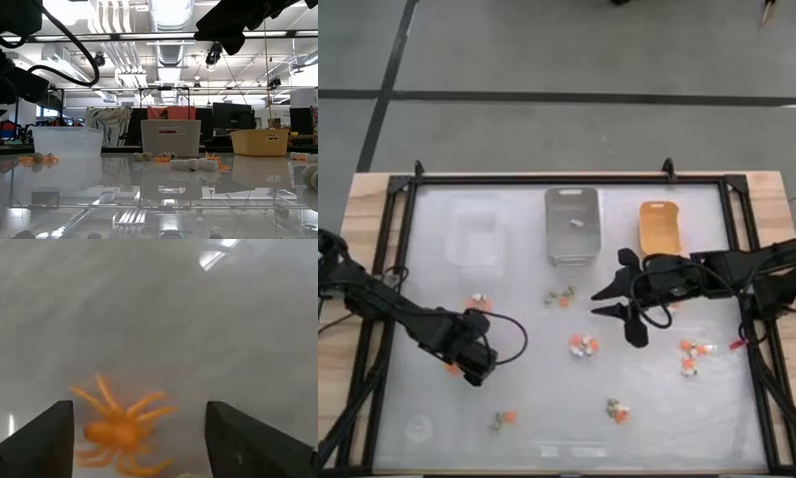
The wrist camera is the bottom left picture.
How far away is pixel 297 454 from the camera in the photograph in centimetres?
7.8

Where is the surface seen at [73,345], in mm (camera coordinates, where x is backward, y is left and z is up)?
(-106, 24, 4)

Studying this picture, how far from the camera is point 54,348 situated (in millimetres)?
106

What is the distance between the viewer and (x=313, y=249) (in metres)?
0.104

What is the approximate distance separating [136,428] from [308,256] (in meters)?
0.065

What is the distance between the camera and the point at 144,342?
0.353 feet

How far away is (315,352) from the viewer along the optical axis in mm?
112

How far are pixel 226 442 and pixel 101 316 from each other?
45mm

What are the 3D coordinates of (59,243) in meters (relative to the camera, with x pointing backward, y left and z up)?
(-0.098, 0.026, 0.030)

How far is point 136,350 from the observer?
10.8 centimetres

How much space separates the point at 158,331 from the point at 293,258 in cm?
3.9

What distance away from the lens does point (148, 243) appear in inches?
3.93

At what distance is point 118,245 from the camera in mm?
99

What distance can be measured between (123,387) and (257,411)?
39 millimetres

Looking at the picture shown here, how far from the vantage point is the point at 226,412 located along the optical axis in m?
0.100

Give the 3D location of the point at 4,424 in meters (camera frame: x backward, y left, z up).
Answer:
(-0.112, 0.047, -0.020)

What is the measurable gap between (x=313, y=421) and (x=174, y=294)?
0.179 feet

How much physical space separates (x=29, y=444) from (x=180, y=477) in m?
0.060
